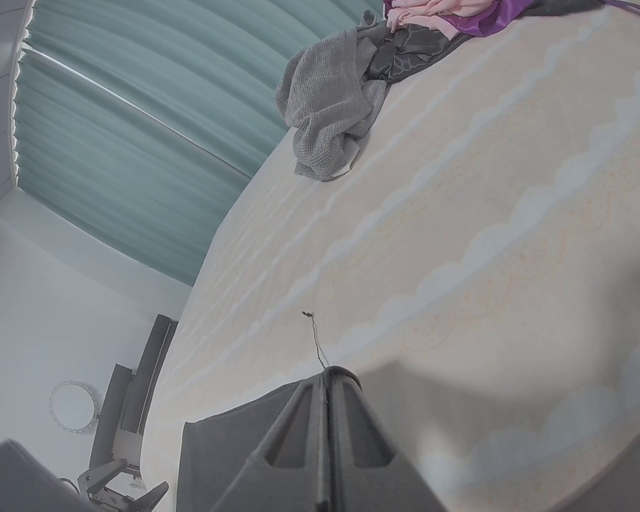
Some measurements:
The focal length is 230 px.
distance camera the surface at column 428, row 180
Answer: That's 139 millimeters.
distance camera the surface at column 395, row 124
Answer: That's 212 millimeters.
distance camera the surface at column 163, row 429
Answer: That's 412 millimeters.
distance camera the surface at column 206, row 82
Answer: That's 1096 millimeters.
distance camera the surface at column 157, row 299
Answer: That's 2108 millimeters.
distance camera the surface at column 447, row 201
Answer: That's 119 millimeters.
